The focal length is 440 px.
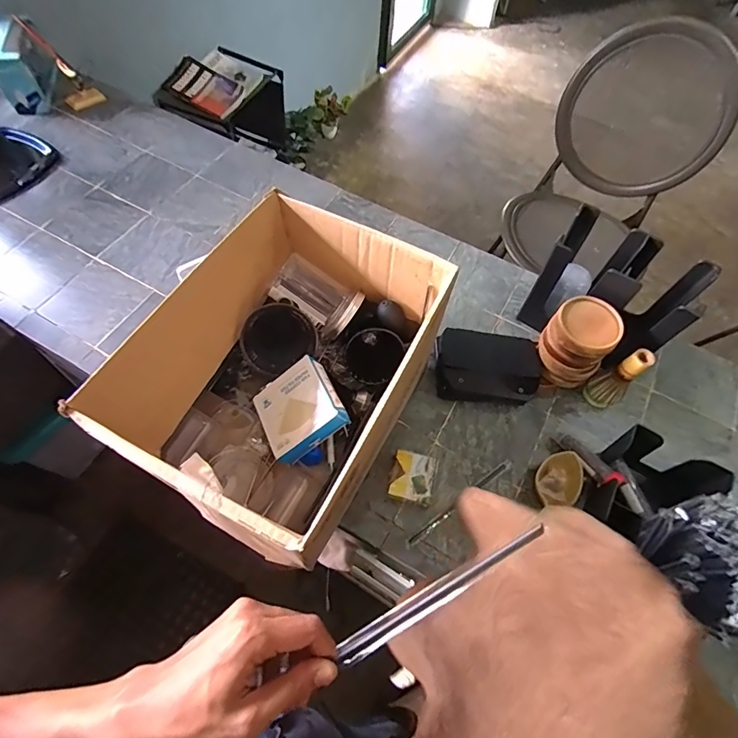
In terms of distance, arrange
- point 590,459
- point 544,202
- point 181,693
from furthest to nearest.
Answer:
point 544,202
point 590,459
point 181,693

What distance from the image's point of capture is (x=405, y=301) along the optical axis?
0.695m

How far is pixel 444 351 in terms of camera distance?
0.802m

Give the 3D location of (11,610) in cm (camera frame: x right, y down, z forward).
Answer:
(-102.5, 69.2, 126.8)

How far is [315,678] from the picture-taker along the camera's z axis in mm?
304

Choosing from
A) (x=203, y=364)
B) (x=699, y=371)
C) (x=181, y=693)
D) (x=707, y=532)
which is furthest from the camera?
(x=699, y=371)

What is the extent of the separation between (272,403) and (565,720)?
487 millimetres

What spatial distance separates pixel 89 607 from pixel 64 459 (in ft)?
1.592

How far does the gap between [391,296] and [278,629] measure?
19.74 inches

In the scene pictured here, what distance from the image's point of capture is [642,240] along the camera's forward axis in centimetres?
72.7

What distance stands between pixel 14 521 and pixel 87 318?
904 millimetres

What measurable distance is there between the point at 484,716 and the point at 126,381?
0.471 m

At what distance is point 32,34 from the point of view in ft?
3.592

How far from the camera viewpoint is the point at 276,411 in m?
0.638

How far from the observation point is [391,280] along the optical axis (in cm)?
66.9

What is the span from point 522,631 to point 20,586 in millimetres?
1590

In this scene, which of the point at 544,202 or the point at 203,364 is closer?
the point at 203,364

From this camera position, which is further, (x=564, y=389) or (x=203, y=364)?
(x=564, y=389)

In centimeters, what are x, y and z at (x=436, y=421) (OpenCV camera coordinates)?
(11.5, 8.9, 75.4)

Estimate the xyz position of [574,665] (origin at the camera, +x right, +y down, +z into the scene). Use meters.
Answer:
(0.132, 0.190, 0.284)

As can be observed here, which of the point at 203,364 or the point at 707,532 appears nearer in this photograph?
the point at 707,532

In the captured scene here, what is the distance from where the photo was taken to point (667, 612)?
10.74 inches

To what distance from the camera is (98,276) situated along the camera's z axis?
2.889 feet
